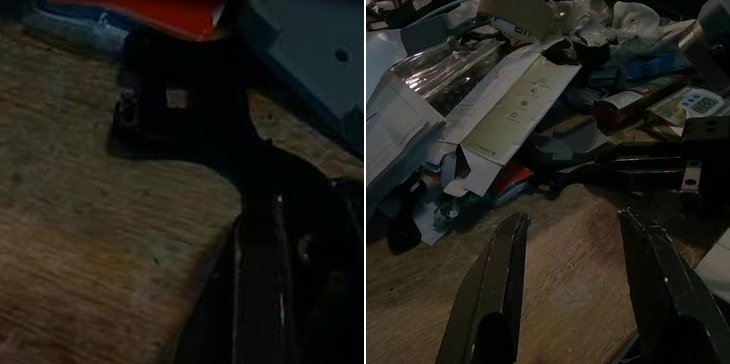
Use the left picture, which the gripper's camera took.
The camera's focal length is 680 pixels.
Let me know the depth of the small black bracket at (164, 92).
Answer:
14.5 cm
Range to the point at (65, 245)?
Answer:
12.9 cm
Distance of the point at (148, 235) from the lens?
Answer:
12.8 cm
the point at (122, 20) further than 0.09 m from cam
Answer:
yes
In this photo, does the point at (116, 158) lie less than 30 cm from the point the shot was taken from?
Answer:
yes
